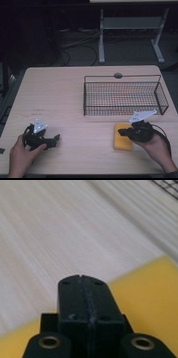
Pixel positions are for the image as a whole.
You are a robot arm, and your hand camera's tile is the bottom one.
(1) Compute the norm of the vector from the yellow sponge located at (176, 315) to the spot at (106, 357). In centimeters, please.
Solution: 10.1 centimeters.
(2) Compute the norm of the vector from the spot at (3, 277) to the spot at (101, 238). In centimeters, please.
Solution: 7.4 centimeters.
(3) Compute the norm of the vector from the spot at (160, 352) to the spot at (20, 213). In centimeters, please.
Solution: 17.2 centimeters.
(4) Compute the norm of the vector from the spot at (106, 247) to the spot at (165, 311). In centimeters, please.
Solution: 5.7 centimeters.
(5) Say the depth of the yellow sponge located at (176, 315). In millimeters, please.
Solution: 166 millimeters.
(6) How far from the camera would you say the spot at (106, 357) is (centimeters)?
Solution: 7.6 centimeters.
